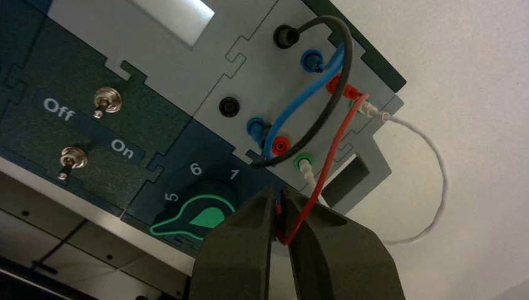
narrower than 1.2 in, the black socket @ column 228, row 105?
yes
